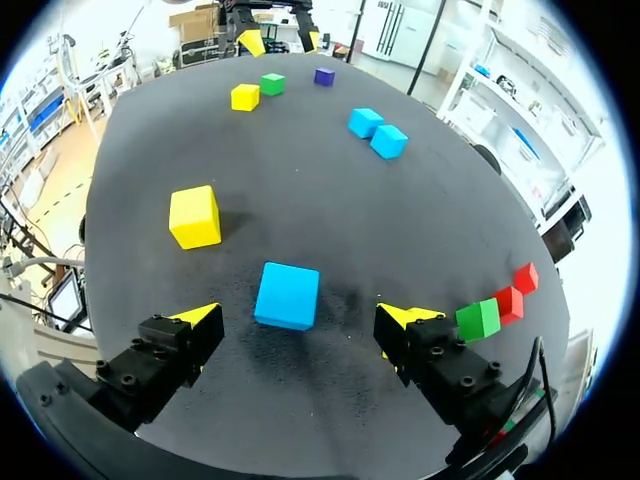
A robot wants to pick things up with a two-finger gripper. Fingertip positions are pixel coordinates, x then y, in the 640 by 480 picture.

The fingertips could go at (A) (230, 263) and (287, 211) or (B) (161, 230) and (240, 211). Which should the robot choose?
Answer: B

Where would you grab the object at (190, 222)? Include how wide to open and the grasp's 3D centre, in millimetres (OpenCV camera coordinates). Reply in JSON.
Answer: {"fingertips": [[167, 231], [233, 218]], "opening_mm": 52, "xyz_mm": [-76, -6, 137]}

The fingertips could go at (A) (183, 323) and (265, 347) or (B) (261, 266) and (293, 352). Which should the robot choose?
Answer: B

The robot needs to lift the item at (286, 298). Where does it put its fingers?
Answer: [[243, 295], [327, 309]]

